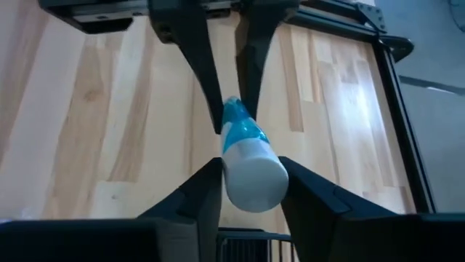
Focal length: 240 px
- the white cap at pixel [256, 173] real width: 2.1cm.
- viewer distance to the white cap at pixel [256, 173]: 8.5cm.
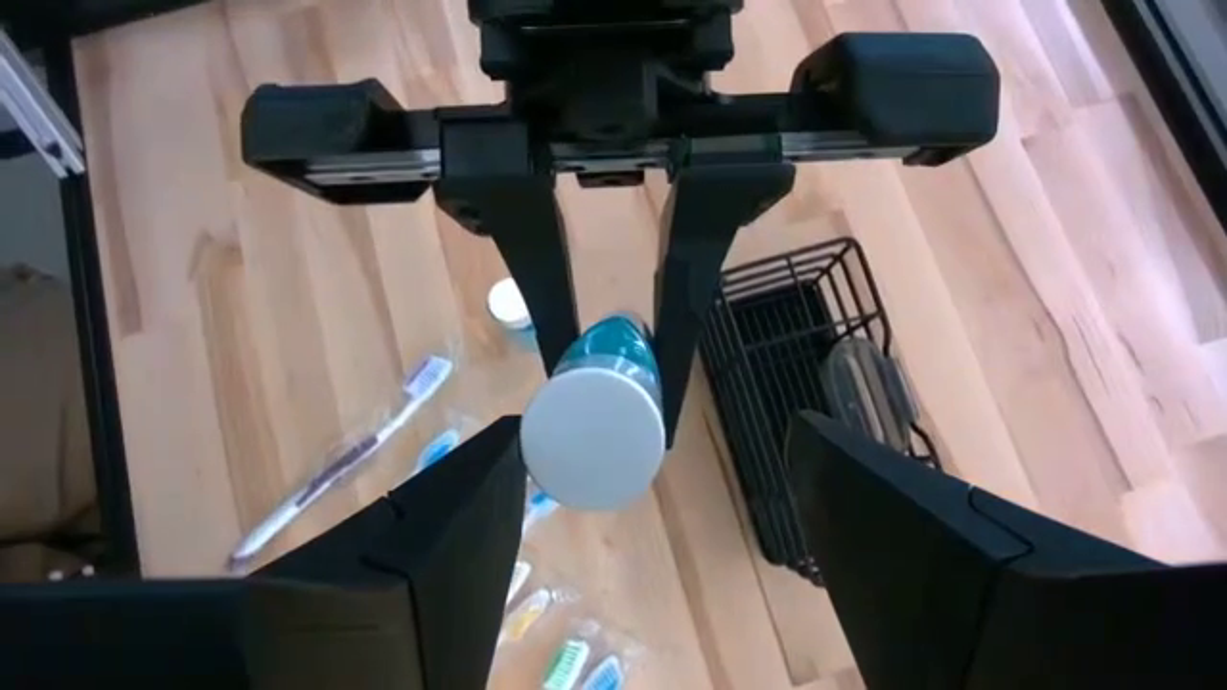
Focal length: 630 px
- viewer distance to the white cap at pixel [595, 424]: 9.2cm.
